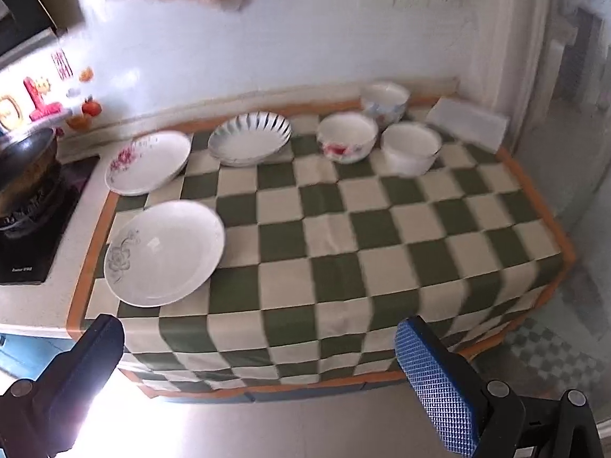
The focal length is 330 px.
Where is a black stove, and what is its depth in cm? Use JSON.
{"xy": [11, 246], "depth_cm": 60.9}
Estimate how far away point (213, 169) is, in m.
0.657
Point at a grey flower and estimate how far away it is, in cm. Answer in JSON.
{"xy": [166, 251], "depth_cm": 53.0}
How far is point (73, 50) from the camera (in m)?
0.625
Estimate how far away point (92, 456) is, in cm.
92.7
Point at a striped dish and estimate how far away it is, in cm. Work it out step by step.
Location: (249, 138)
Edges: (213, 156), (287, 120)
Size in pixels = sqrt((287 - 213)**2 + (156 - 120)**2) = 82 px
Physical size ~ 17.8 cm
Depth = focal length * physical size / size in pixels = 330 * 17.8 / 82 = 71.6 cm
